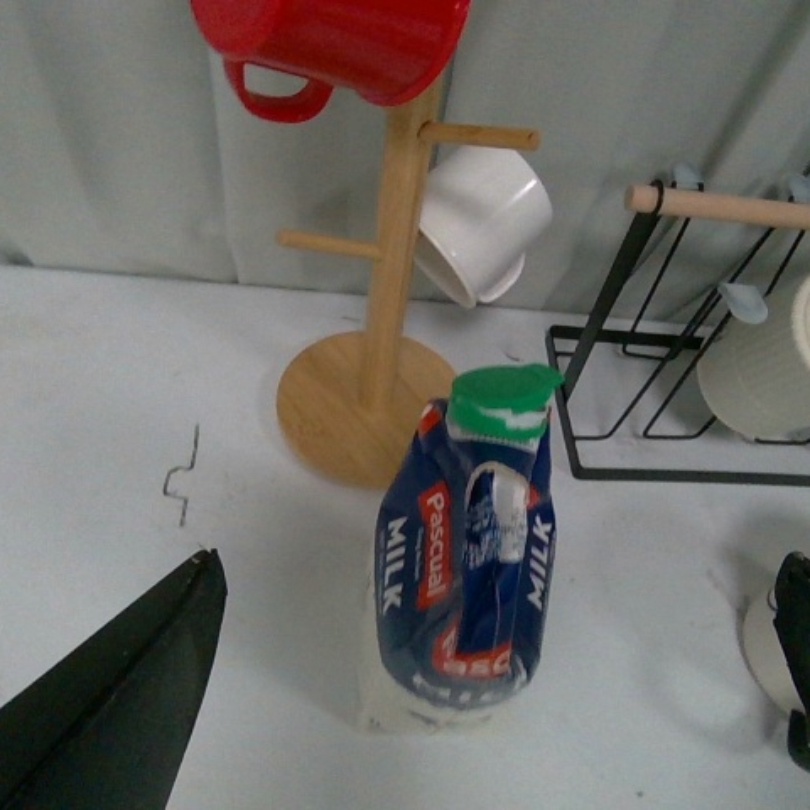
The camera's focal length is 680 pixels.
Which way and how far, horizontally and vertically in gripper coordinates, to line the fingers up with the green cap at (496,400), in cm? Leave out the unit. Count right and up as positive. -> (1.2, -2.6)
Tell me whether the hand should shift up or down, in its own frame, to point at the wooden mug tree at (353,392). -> down
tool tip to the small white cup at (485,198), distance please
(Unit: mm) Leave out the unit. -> 278
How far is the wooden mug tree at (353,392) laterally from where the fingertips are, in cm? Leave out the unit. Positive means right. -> -5.6
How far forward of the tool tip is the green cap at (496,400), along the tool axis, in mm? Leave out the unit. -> 96
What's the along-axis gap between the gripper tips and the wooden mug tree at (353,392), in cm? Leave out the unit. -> 31.5
